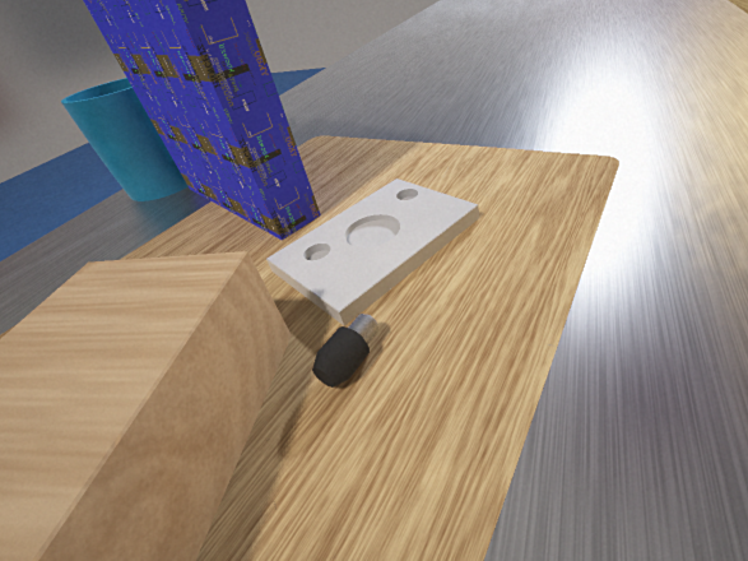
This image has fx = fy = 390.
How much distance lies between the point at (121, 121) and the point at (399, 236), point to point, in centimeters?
Around 28 cm.
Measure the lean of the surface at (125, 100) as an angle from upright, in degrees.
Around 0°.
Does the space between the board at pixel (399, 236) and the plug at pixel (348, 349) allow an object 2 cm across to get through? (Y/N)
N.
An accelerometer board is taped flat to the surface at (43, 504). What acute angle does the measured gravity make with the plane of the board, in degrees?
Around 90°.
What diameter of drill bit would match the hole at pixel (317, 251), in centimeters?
Around 2 cm.
